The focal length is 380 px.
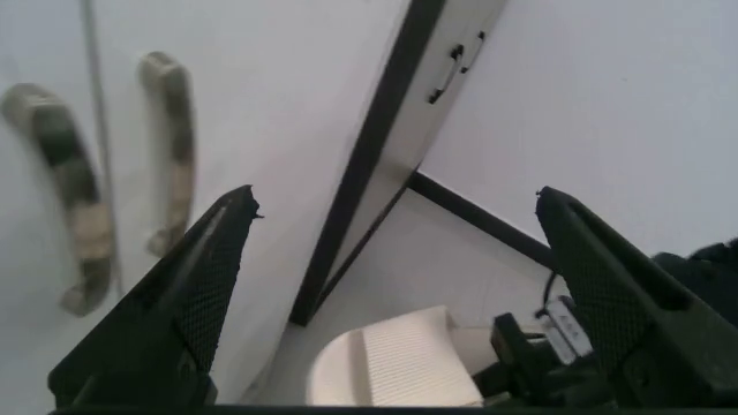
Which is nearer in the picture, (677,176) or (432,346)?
(432,346)

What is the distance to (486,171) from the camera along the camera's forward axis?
1201 millimetres

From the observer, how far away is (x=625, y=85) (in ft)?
2.985

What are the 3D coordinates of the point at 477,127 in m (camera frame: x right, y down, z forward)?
(0.337, -0.259, 1.110)

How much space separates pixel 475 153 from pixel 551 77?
0.974 feet

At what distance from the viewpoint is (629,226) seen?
3.616 ft

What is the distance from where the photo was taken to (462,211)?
1232 millimetres

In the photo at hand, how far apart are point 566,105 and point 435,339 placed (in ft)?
2.942

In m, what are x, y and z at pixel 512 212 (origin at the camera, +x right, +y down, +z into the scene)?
(0.481, -0.006, 1.215)

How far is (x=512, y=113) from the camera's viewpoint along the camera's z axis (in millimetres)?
1065

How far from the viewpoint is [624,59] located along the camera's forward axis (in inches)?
34.82

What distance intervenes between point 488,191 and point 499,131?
0.204 m

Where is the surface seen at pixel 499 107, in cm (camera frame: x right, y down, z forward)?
(38.6, -30.5, 106.4)

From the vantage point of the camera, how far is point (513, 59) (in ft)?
3.163

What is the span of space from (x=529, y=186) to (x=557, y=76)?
35.6cm

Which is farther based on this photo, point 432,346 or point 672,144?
point 672,144

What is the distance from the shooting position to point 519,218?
47.78 inches

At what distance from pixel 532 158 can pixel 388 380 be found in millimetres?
999

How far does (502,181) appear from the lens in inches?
47.42

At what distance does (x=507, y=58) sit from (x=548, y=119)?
0.675 ft
